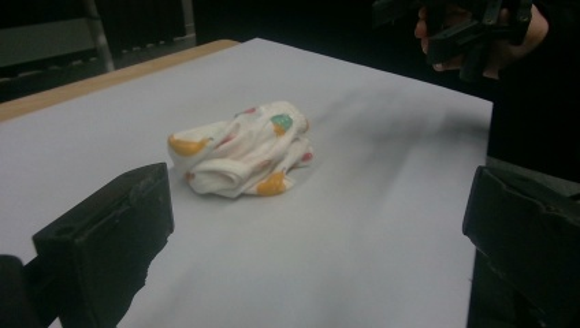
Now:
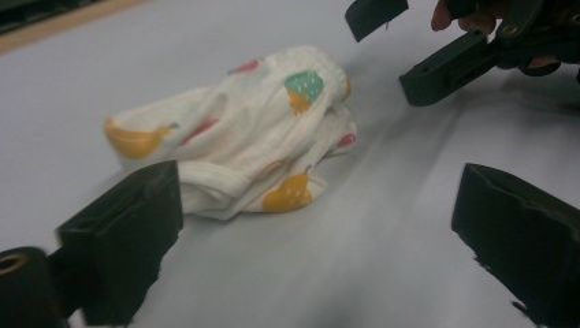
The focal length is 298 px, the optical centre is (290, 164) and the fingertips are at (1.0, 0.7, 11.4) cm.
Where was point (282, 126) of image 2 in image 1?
[269, 142]
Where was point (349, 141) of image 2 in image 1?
[309, 158]
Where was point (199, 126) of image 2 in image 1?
[224, 139]
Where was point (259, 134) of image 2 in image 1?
[257, 145]
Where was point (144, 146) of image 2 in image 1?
[194, 149]
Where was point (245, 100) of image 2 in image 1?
[249, 127]
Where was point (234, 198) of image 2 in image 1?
[242, 181]
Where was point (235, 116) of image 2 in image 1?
[244, 135]
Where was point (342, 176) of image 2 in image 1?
[304, 178]
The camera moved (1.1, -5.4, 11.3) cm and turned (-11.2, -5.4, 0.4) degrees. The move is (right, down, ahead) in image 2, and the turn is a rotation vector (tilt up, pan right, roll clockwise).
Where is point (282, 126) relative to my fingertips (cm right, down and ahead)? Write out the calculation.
In image 1: (269, 142)
Lens distortion: small
With the camera's turn undone = (269, 142) rotated by (11.2, 5.4, -0.4) degrees = (297, 82)
Shift in y = 82 - 126 = -44 px
Pixels from centre = 82 - 164 = -82 px
Depth = (focal length * move down - pixels from centre * move ahead) / shift = (298 * (-5.4) - (-82) * 11.3) / (-44) = (-1609.2 - (-926.6)) / (-44) = -682.6 / (-44) = 15.5 cm
Right of the camera = (x - centre x) * depth / focal length = (282 - 290) * 15.5 / 298 = -0.4 cm
Down from the camera = (y - centre y) * depth / focal length = (126 - 164) * 15.5 / 298 = -2.0 cm
From the fingertips = (right, down, depth) - fingertips = (-0.4, -2.0, 15.5) - (1.0, 0.7, 11.4) = (-1.4, -2.7, 4.1) cm
Is that point where the fingertips would close? no
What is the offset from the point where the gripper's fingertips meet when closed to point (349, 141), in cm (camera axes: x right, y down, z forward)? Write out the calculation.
In image 1: (309, 158)
Lens distortion: small
With the camera's turn undone = (309, 158) rotated by (11.2, 5.4, -0.4) degrees = (338, 98)
Shift in y = 98 - 141 = -43 px
Pixels from centre = 98 - 164 = -66 px
Depth = (focal length * move down - pixels from centre * move ahead) / shift = (298 * (-5.4) - (-66) * 11.3) / (-43) = (-1609.2 - (-745.8)) / (-43) = -863.4 / (-43) = 20.1 cm
Right of the camera = (x - centre x) * depth / focal length = (349 - 290) * 20.1 / 298 = 4.0 cm
Down from the camera = (y - centre y) * depth / focal length = (141 - 164) * 20.1 / 298 = -1.6 cm
From the fingertips = (right, down, depth) - fingertips = (4.0, -1.6, 20.1) - (1.0, 0.7, 11.4) = (3.0, -2.3, 8.7) cm
Is that point where the fingertips would close? no
